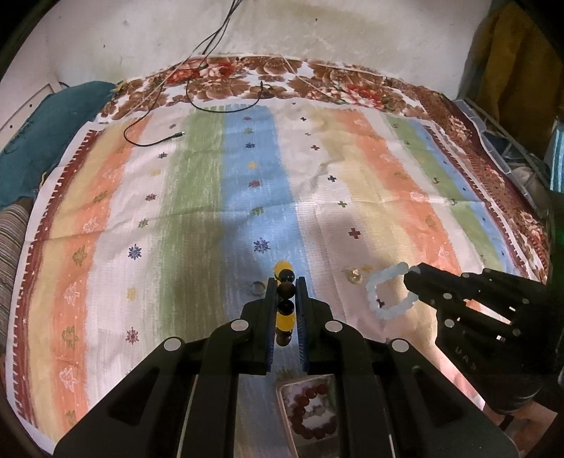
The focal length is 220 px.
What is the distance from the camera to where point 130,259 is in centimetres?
25.1

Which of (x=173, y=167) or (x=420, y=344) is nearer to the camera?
(x=420, y=344)

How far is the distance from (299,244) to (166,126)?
1.463ft

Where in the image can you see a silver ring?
(257, 288)

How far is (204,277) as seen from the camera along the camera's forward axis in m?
0.262

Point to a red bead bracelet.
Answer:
(310, 412)

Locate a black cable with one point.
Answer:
(177, 135)

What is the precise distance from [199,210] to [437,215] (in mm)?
467

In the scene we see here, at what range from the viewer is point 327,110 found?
1.865 feet

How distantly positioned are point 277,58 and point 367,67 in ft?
1.357

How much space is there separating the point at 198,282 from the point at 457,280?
0.278 meters

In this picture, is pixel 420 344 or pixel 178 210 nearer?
pixel 420 344

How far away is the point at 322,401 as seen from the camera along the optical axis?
0.619 ft

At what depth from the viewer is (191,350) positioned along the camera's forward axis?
0.062m

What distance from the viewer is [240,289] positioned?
26.3 centimetres

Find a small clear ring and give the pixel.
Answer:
(354, 275)

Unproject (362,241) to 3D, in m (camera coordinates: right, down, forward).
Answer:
(0.119, 0.014, 0.320)

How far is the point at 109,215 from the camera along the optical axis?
0.289 meters

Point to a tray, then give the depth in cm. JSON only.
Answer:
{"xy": [282, 398], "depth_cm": 19.0}

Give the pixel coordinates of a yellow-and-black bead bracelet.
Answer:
(284, 302)

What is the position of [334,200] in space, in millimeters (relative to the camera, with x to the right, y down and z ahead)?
(83, -55, 358)

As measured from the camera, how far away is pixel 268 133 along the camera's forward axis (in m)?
0.453

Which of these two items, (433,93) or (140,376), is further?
(433,93)
